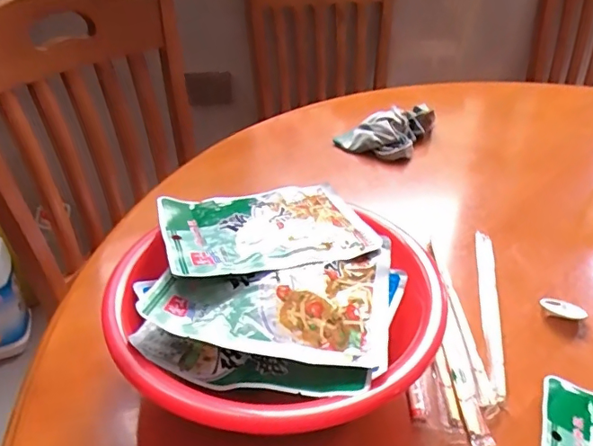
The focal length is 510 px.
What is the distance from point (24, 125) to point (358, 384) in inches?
26.89

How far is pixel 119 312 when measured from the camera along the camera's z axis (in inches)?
12.83

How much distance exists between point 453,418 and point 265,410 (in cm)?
14.7

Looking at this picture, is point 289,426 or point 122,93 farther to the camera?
point 122,93

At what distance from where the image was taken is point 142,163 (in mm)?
1187

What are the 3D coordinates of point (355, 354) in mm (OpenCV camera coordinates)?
(34, 77, 296)

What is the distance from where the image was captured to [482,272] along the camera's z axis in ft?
1.560

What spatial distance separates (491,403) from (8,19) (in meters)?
0.760

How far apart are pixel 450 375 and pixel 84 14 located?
0.766 metres

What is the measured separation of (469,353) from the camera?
39.3 cm

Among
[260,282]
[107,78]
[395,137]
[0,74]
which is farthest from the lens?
[107,78]

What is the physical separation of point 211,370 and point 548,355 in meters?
0.272

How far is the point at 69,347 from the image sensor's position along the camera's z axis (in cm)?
39.5

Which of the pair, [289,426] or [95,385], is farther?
[95,385]

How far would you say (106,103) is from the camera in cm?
95.1

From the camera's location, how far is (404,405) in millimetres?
353

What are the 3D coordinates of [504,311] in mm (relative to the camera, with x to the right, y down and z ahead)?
(181, 77, 442)

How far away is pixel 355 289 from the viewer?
33.8 centimetres

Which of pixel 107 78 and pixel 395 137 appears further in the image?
pixel 107 78

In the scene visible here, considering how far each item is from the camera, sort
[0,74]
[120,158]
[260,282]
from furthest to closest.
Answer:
[120,158] → [0,74] → [260,282]

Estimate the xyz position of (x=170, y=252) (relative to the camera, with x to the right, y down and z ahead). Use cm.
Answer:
(-8.8, 2.0, 35.5)

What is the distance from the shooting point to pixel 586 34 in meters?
1.508

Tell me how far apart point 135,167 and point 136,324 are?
933mm
